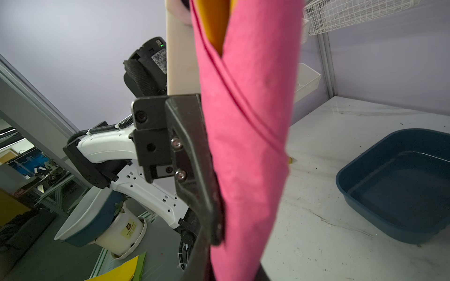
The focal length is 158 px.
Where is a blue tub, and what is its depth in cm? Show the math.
Position in the image: (401, 182)
Edge pixels: (393, 132), (393, 238)
Size in pixels = 238 - 132 = 106 px
Physical size: about 23.5 cm
Depth = focal length * physical size / size in pixels = 158 * 23.5 / 106 = 35.0 cm
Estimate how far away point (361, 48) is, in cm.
56.8
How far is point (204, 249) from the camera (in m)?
0.068
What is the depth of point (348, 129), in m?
0.556
